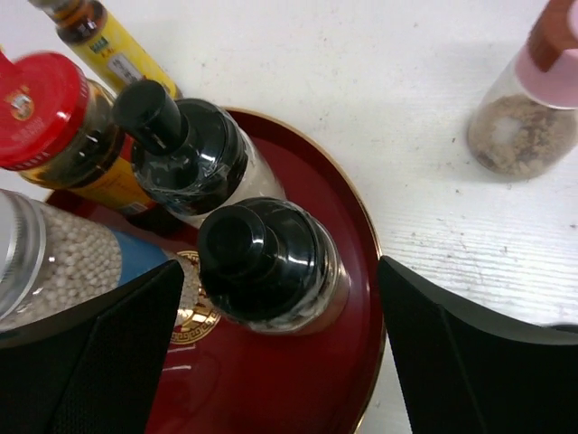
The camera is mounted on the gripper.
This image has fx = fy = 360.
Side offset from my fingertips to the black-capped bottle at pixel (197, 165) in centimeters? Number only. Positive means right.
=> -3.9
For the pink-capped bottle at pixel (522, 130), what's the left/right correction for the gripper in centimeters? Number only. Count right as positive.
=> 13.9
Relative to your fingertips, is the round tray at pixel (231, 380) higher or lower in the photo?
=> lower
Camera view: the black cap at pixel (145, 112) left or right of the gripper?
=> left
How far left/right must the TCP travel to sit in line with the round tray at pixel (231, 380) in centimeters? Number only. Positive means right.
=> -3.6
